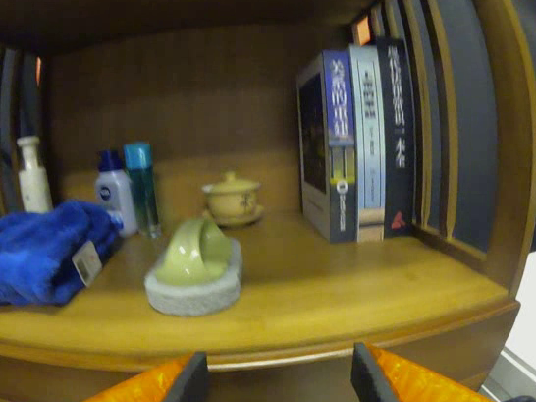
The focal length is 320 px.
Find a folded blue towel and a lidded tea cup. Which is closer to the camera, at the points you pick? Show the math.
Folded blue towel: pixel (26, 255), depth ≈ 20.8 cm
Lidded tea cup: pixel (232, 201), depth ≈ 42.8 cm
Compare the depths: 20.8 < 42.8
Answer: folded blue towel
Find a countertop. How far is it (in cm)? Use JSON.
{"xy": [345, 293], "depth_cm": 24.3}
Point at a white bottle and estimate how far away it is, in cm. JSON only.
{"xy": [32, 175], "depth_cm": 35.9}
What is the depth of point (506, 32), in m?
0.15
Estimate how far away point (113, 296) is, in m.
0.25
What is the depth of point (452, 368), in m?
0.20
